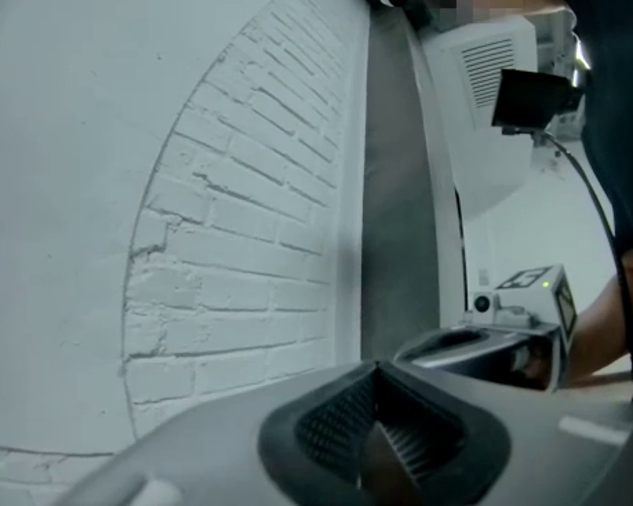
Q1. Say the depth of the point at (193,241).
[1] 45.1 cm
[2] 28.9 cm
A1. [2] 28.9 cm

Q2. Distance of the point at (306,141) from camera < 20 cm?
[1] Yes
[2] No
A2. [2] No

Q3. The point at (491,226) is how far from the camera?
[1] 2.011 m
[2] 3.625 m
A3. [1] 2.011 m

